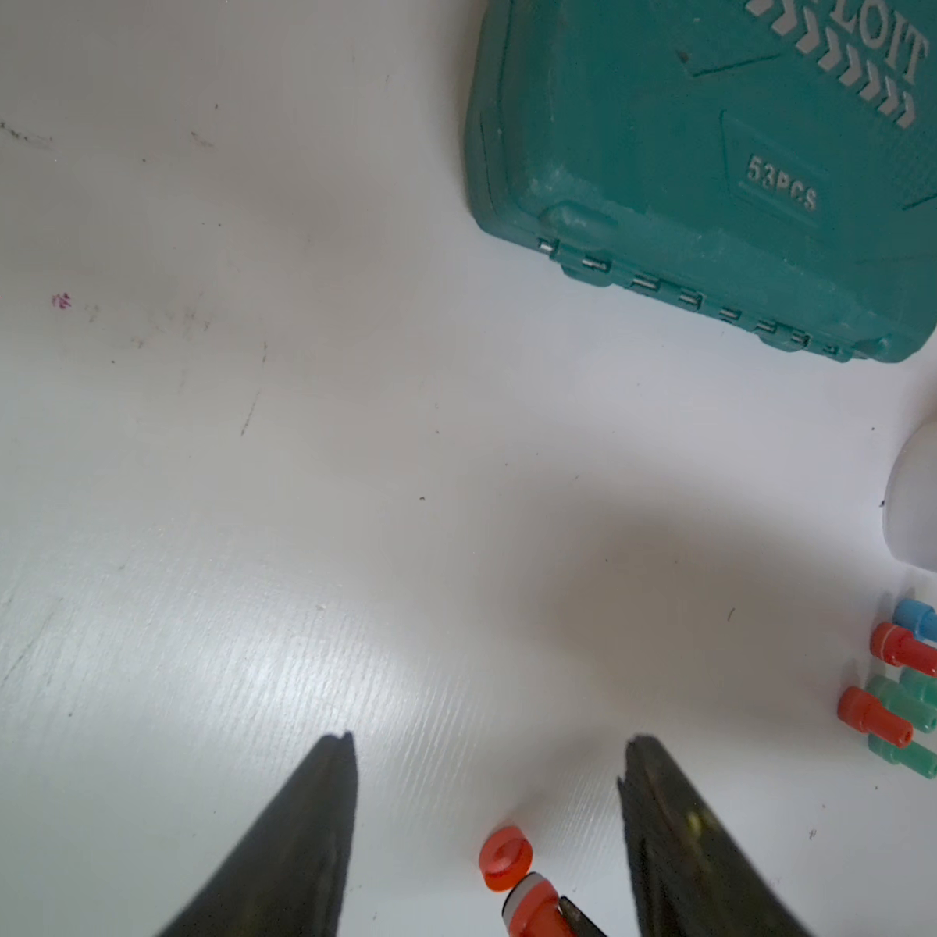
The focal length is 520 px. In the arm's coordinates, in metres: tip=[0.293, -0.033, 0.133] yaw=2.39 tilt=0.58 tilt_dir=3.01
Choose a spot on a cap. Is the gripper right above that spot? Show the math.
Cap: pixel (504, 859)
Where the gripper would land: (342, 565)
Offset right in the picture ≈ 0.071 m
Offset up in the picture ≈ -0.152 m
Picture right, in the arm's axes = (cos(yaw), sin(yaw)) = (cos(2.39), sin(2.39)) = (-0.731, 0.683)
Picture up, in the arm's axes = (-sin(yaw), cos(yaw)) = (-0.683, -0.731)
Move = offset right × picture right + offset up × picture up = 0.071 × (-0.731, 0.683) + (-0.152) × (-0.683, -0.731) = (0.052, 0.160) m
Goal = tip + move = (0.293, -0.033) + (0.052, 0.160) = (0.345, 0.127) m
Distance to move = √(0.052² + 0.160²) = 0.168 m
Lined up (within 0.02 m)? 0.168 ≥ 0.02, so no
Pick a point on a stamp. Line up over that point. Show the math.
Stamp: pixel (527, 908)
Where the gripper would land: (342, 565)
Offset right in the picture ≈ 0.065 m
Offset up in the picture ≈ -0.146 m
Picture right, in the arm's axes = (cos(yaw), sin(yaw)) = (cos(2.39), sin(2.39)) = (-0.731, 0.683)
Picture up, in the arm's axes = (-sin(yaw), cos(yaw)) = (-0.683, -0.731)
Move = offset right × picture right + offset up × picture up = 0.065 × (-0.731, 0.683) + (-0.146) × (-0.683, -0.731) = (0.052, 0.151) m
Goal = tip + move = (0.293, -0.033) + (0.052, 0.151) = (0.345, 0.118) m
Distance to move = √(0.052² + 0.151²) = 0.160 m
Lined up before moving (within 0.02 m)? 0.160 ≥ 0.02, so no
